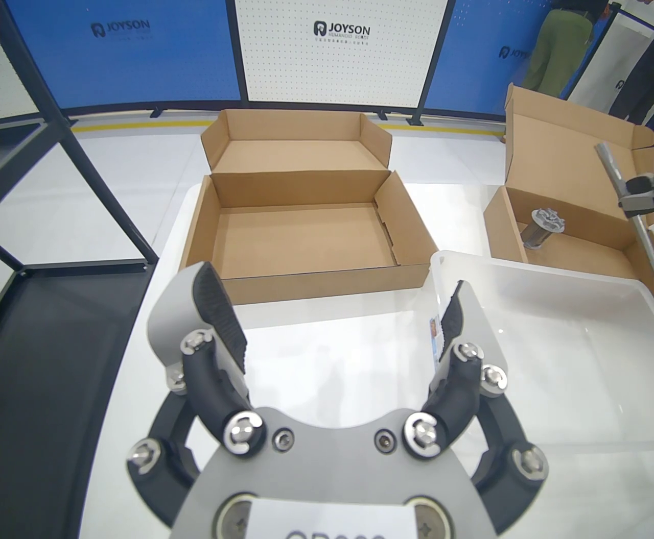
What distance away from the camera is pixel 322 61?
1.658 metres

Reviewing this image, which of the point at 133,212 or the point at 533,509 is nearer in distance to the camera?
the point at 533,509

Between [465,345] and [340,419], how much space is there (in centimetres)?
23.4

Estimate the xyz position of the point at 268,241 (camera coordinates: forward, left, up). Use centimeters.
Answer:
(42.3, 9.3, 5.2)

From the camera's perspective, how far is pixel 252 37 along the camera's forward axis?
59.73 inches

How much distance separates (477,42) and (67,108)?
9.983 feet

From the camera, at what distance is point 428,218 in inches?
18.90

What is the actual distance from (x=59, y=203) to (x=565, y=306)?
6.273ft

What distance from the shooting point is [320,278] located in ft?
1.050

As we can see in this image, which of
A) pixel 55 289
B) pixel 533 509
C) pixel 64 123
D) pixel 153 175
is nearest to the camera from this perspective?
pixel 533 509

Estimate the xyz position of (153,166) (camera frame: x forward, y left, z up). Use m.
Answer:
(1.432, 1.026, 0.639)

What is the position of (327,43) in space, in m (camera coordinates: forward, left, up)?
(1.577, -0.032, 1.544)

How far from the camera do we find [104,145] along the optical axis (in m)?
1.531

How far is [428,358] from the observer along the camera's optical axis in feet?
1.026

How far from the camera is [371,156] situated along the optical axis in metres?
0.518

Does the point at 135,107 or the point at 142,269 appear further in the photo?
the point at 135,107

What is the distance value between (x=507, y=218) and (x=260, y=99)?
2.007m

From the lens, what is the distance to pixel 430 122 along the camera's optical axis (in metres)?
2.047

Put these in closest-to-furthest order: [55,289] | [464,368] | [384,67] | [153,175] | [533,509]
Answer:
[464,368] < [533,509] < [55,289] < [153,175] < [384,67]

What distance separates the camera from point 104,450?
0.822 feet

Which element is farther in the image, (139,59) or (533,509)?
(139,59)

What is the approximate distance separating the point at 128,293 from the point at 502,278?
2.155ft

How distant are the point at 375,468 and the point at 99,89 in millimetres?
2592
